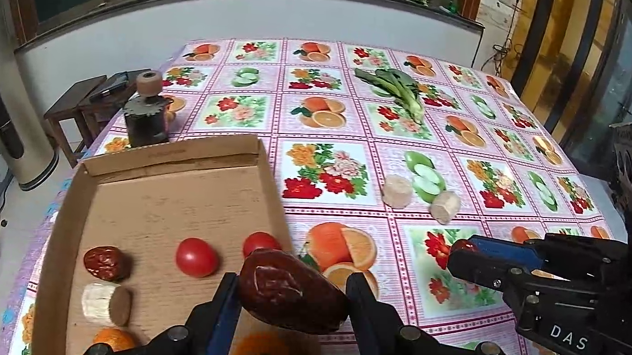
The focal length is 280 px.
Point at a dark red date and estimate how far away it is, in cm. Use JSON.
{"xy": [288, 296], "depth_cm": 9.9}
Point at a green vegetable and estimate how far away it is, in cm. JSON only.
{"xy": [395, 90], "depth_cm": 42.8}
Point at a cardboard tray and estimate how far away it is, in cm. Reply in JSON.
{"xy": [180, 157], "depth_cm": 27.2}
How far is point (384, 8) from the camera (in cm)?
102.0
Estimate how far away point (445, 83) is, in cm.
50.7
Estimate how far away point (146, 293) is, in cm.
19.4
